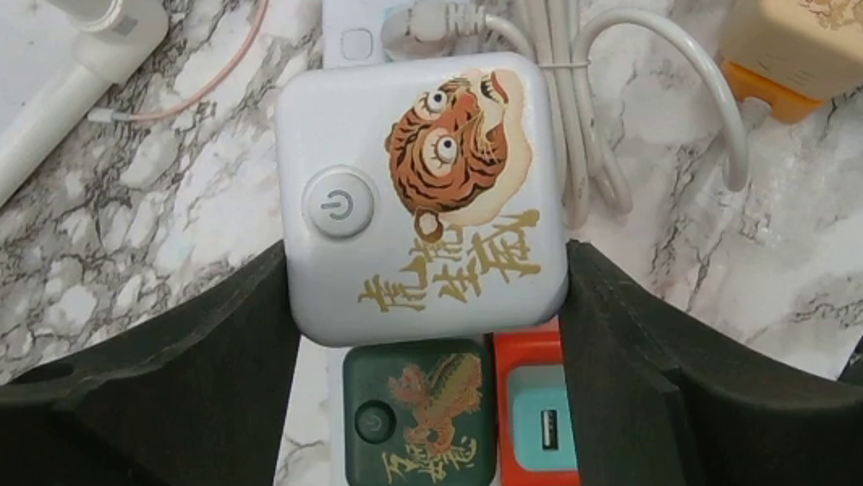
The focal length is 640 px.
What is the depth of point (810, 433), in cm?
4.5
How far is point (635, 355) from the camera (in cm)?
8.6
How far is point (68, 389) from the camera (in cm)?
6.8
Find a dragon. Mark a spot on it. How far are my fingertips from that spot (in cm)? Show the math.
Where the fingertips would meet: at (438, 258), depth ≈ 14.9 cm
Dragon: at (441, 396), depth ≈ 23.2 cm
Ahead = object depth − fingertip depth = 23.2 − 14.9 = 8.3 cm
Right of the fingertips ≈ -0.3 cm
Down from the fingertips ≈ 6.1 cm
Distance = √(ahead² + right² + down²) = √(8.3² + (-0.3)² + 6.1²) = 10.3 cm
